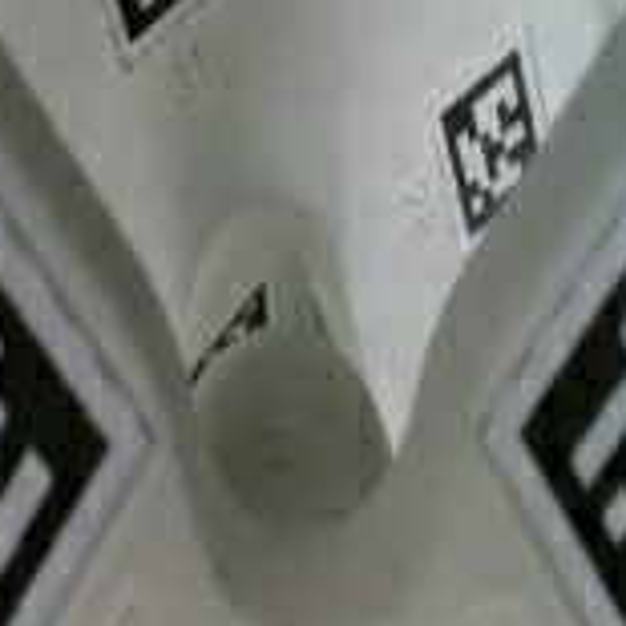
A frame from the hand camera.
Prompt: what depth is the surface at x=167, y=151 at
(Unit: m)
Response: From the viewpoint of this photo, the surface at x=167, y=151 is 0.159 metres away.

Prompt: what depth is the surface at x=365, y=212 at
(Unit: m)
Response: From the viewpoint of this photo, the surface at x=365, y=212 is 0.167 metres away.

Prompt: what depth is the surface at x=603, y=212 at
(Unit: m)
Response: From the viewpoint of this photo, the surface at x=603, y=212 is 0.057 metres away.

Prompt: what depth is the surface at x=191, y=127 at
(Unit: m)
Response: From the viewpoint of this photo, the surface at x=191, y=127 is 0.159 metres away.

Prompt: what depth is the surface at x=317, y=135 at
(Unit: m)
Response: From the viewpoint of this photo, the surface at x=317, y=135 is 0.163 metres away.

